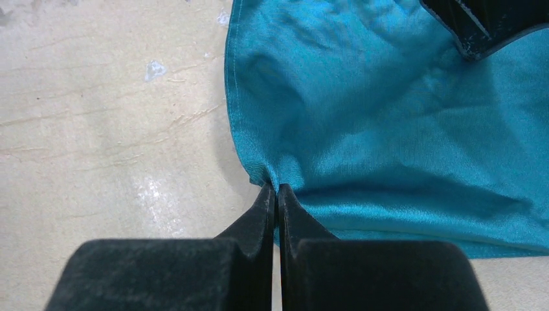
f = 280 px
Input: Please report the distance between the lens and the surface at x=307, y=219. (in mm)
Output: About 95 millimeters
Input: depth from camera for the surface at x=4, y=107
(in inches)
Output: About 8.4 inches
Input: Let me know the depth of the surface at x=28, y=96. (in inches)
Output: About 8.5 inches
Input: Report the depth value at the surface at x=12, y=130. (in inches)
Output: About 8.2 inches
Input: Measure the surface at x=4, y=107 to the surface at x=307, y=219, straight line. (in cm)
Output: About 25.9 centimeters
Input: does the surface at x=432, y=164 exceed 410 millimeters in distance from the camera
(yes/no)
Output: No
